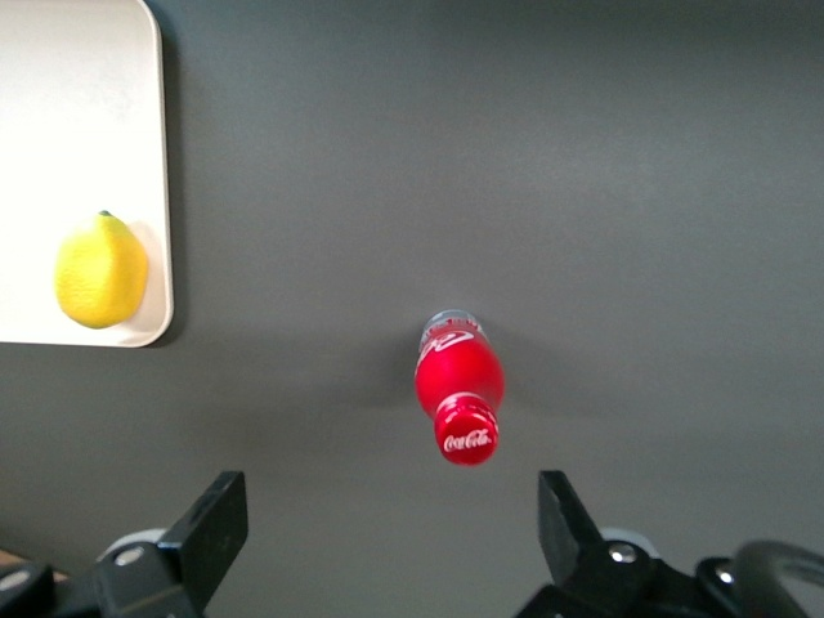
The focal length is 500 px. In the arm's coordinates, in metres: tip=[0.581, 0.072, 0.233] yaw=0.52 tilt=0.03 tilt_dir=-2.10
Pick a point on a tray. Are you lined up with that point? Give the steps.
Tray: pixel (157, 195)
Going straight down, the gripper lands at: (414, 334)
Offset right in the image ≈ -0.194 m
Offset up in the image ≈ 0.111 m
Image right, in the arm's axes = (cos(yaw), sin(yaw)) = (cos(0.52), sin(0.52)) = (0.868, 0.497)
Image up, in the arm's axes = (-sin(yaw), cos(yaw)) = (-0.497, 0.868)
Move = offset right × image right + offset up × image up = -0.194 × (0.868, 0.497) + 0.111 × (-0.497, 0.868) = (-0.224, 0.000) m
Target = tip + move = (0.581, 0.072) + (-0.224, 0.000) = (0.357, 0.072) m
Distance to move = √((-0.224)² + 0.000²) = 0.224 m
Lined up (within 0.02 m)? 0.224 ≥ 0.02, so no
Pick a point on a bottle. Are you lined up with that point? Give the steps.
Bottle: pixel (460, 383)
Going straight down, the gripper lands at: (414, 334)
Offset right in the image ≈ 0.028 m
Offset up in the image ≈ 0.004 m
Image right, in the arm's axes = (cos(yaw), sin(yaw)) = (cos(0.52), sin(0.52)) = (0.868, 0.497)
Image up, in the arm's axes = (-sin(yaw), cos(yaw)) = (-0.497, 0.868)
Move = offset right × image right + offset up × image up = 0.028 × (0.868, 0.497) + 0.004 × (-0.497, 0.868) = (0.022, 0.017) m
Target = tip + move = (0.581, 0.072) + (0.022, 0.017) = (0.603, 0.089) m
Distance to move = √(0.022² + 0.017²) = 0.028 m
Lined up (within 0.02 m)? 0.028 ≥ 0.02, so no
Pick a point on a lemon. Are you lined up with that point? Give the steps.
Lemon: pixel (99, 271)
Going straight down, the gripper lands at: (414, 334)
Offset right in the image ≈ -0.217 m
Offset up in the image ≈ 0.056 m
Image right, in the arm's axes = (cos(yaw), sin(yaw)) = (cos(0.52), sin(0.52)) = (0.868, 0.497)
Image up, in the arm's axes = (-sin(yaw), cos(yaw)) = (-0.497, 0.868)
Move = offset right × image right + offset up × image up = -0.217 × (0.868, 0.497) + 0.056 × (-0.497, 0.868) = (-0.216, -0.059) m
Target = tip + move = (0.581, 0.072) + (-0.216, -0.059) = (0.365, 0.013) m
Distance to move = √((-0.216)² + (-0.059)²) = 0.224 m
Lined up (within 0.02 m)? 0.224 ≥ 0.02, so no
